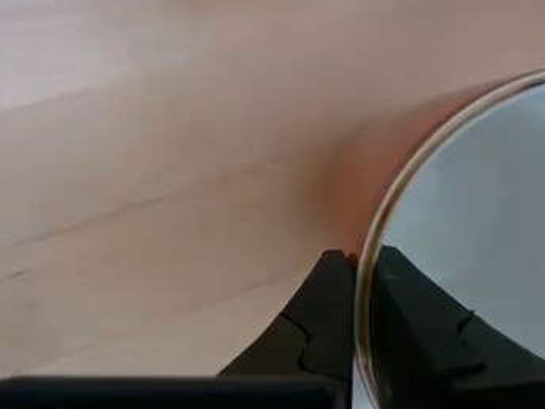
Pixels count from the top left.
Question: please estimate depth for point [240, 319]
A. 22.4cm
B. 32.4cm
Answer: A

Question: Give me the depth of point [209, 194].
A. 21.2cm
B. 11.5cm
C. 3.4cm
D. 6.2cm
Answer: A

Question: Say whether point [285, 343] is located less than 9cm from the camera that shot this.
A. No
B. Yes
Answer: B

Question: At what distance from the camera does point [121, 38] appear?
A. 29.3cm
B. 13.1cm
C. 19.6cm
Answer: C

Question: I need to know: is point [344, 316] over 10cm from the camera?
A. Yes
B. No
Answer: B

